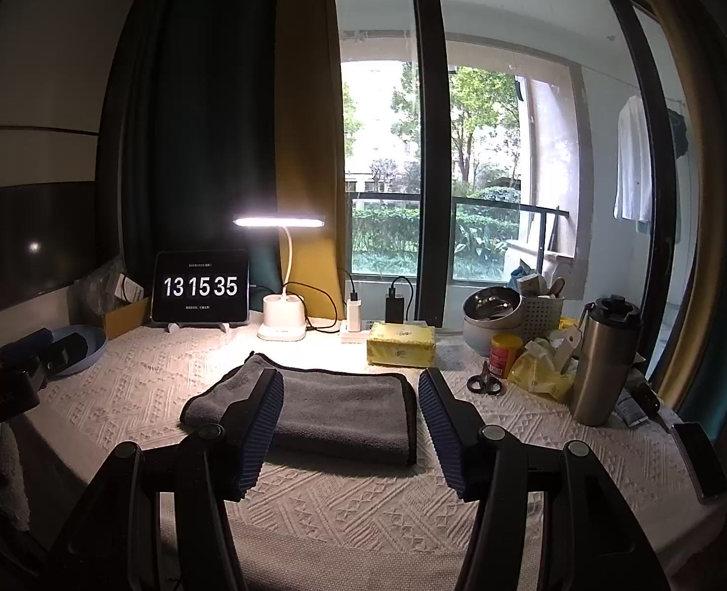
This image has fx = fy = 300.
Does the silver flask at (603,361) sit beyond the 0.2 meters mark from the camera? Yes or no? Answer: yes
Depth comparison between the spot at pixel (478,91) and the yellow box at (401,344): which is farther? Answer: The spot at pixel (478,91) is further.
